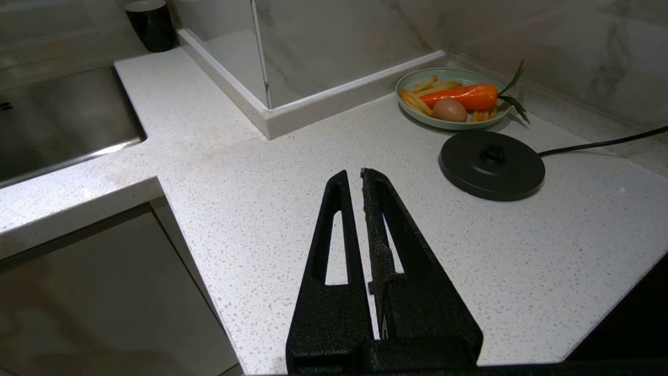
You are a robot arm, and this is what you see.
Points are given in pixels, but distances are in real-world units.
### Between the spot at pixel (x=430, y=98) and the spot at pixel (x=123, y=261), how far is it? Tell me briefly.
Estimated: 58 cm.

### What's the depth of the spot at pixel (x=409, y=136) in this frame? Tell me briefly.
Estimated at 54 cm.

### The spot at pixel (x=556, y=292) vs the spot at pixel (x=16, y=331), which is nearer the lens? Tell me briefly.
Should be the spot at pixel (x=556, y=292).

### I need the actual distance from the spot at pixel (x=16, y=331) to the spot at pixel (x=557, y=81), not the on-screen one. Tell me briefly.
94 cm or so.

### Tell me the distance from the camera to the spot at pixel (x=557, y=81). Tell me briefly.
Around 55 cm.

